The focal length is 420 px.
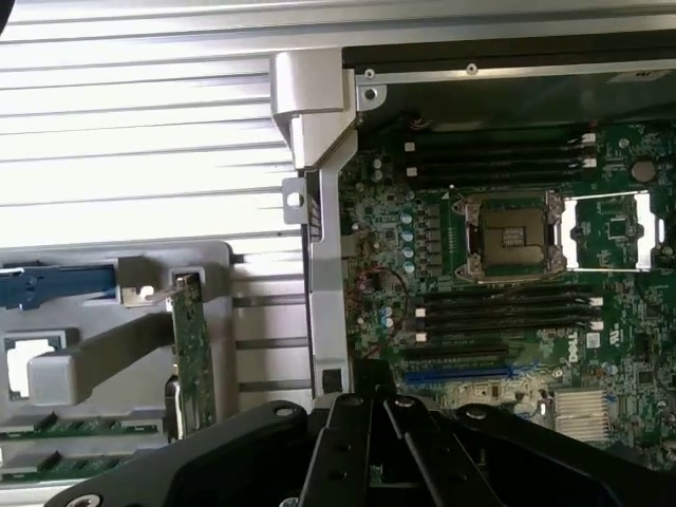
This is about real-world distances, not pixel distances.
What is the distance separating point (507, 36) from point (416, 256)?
210 millimetres

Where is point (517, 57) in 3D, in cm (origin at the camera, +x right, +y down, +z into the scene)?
(8.9, -9.9, 20.3)

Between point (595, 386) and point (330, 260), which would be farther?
point (595, 386)

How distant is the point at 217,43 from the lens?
369 mm

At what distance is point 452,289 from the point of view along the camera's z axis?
0.356m

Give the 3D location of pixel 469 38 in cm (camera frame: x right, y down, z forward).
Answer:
(11.7, -19.4, 36.4)

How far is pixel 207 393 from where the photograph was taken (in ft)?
1.133

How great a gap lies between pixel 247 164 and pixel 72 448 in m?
0.305

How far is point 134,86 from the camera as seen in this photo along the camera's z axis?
37.2 cm

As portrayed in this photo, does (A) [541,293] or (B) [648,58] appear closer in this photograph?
(B) [648,58]

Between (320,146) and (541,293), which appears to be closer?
(320,146)

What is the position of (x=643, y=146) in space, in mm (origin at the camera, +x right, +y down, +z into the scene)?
(261, -96, 350)

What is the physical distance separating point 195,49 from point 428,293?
0.298m

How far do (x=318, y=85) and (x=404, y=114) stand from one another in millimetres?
114

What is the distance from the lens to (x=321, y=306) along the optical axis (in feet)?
0.676

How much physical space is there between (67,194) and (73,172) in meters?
0.021

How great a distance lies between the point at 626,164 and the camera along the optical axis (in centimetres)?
35.1

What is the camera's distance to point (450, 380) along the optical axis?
0.360m

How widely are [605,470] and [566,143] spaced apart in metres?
0.330

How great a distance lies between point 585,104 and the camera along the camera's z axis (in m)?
0.294

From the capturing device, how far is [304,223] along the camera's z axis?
0.722 feet
